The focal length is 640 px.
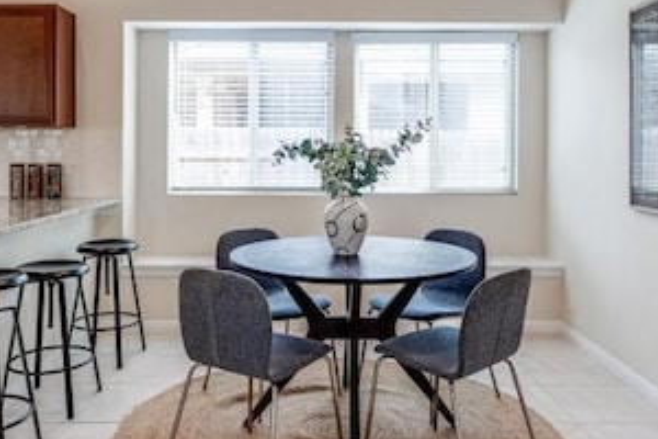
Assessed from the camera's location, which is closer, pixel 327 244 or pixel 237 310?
pixel 237 310

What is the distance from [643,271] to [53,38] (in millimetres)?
3845

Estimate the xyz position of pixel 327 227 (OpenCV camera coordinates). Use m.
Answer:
(0.00, 0.03, 2.85)

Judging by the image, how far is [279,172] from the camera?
4820mm

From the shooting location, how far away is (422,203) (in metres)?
4.78

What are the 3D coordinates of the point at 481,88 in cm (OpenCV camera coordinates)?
(117, -101, 480)

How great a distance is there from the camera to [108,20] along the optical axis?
174 inches

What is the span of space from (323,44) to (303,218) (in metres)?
1.31

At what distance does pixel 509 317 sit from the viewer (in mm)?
2423

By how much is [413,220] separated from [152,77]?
7.30ft

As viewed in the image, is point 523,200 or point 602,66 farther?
point 523,200

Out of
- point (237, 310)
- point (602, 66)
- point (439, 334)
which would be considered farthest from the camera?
point (602, 66)

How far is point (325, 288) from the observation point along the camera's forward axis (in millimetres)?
4589

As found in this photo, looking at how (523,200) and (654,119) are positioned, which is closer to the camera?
(654,119)

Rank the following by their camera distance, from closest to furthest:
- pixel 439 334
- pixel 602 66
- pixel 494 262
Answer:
pixel 439 334 < pixel 602 66 < pixel 494 262

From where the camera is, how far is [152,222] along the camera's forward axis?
15.8ft

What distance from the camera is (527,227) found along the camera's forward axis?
15.9ft

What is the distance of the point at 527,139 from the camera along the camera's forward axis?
4.78m

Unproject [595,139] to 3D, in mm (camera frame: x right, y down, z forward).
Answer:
(1665, -505, 3908)

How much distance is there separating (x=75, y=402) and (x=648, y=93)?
334 centimetres

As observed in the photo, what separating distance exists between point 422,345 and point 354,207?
2.17ft

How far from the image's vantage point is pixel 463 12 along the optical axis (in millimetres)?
4381

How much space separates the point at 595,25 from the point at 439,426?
2583 millimetres
